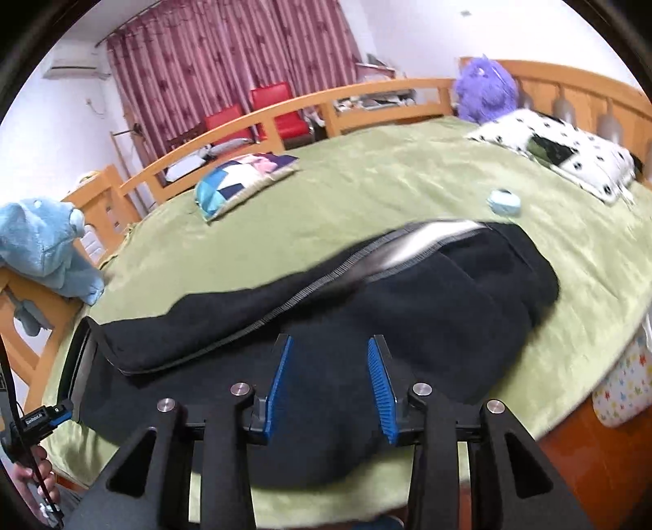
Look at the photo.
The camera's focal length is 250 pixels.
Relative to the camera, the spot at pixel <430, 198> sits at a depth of 46.8 cm.
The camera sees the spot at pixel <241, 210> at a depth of 67.2 cm.
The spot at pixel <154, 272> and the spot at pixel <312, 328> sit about 54.1 cm from each other.
